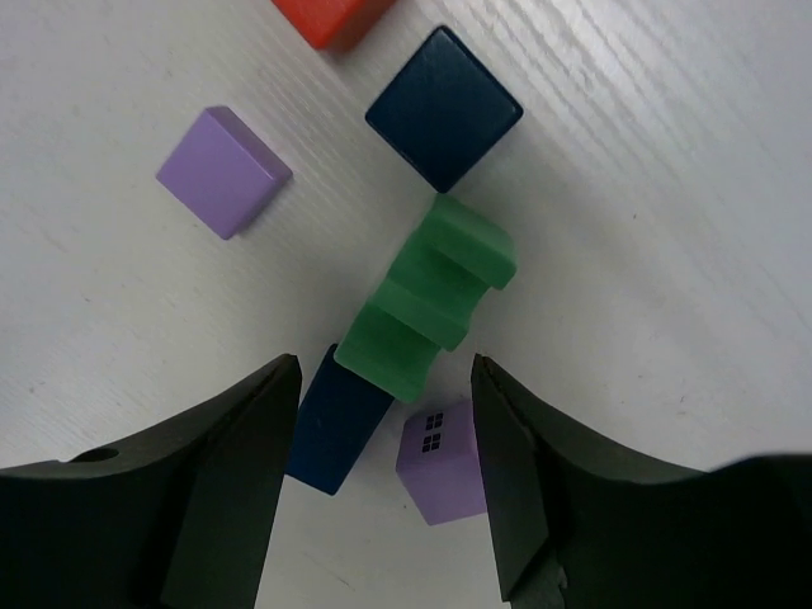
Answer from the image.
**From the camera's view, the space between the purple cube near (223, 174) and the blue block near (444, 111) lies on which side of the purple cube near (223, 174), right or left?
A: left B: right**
B

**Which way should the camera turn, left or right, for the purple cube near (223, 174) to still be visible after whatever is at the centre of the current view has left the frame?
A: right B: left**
B

